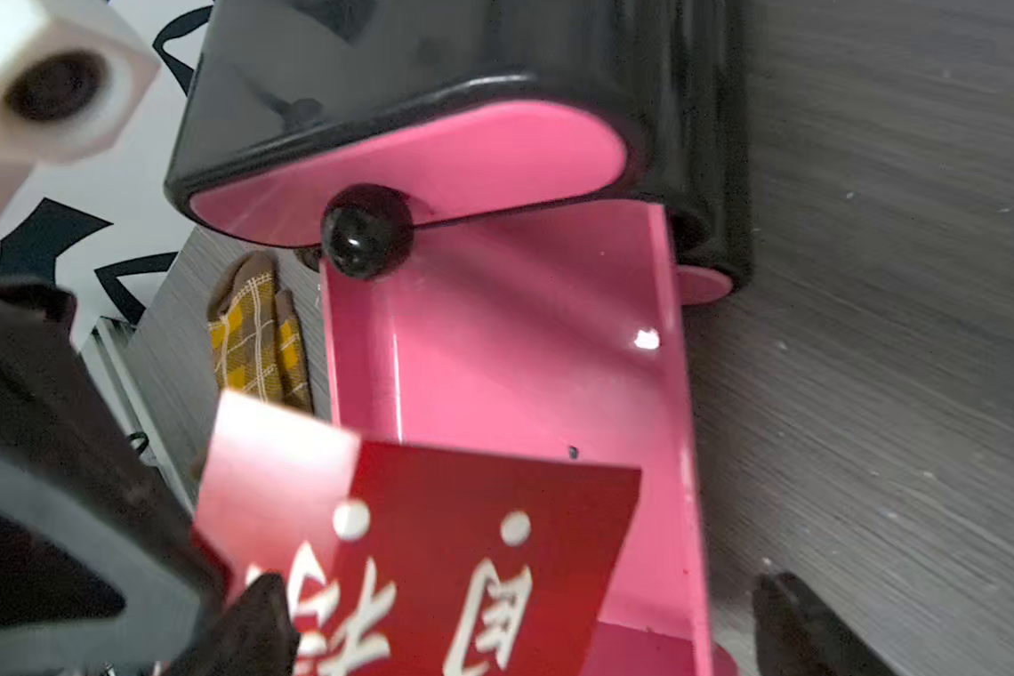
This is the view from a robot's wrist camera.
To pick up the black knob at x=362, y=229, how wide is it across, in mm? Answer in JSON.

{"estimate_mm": 29}

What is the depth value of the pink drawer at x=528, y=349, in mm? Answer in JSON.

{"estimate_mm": 262}

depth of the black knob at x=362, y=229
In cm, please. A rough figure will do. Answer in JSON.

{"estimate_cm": 18}

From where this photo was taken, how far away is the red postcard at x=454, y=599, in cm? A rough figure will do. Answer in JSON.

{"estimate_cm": 13}

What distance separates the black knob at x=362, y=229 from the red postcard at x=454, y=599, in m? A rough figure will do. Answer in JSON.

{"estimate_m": 0.10}

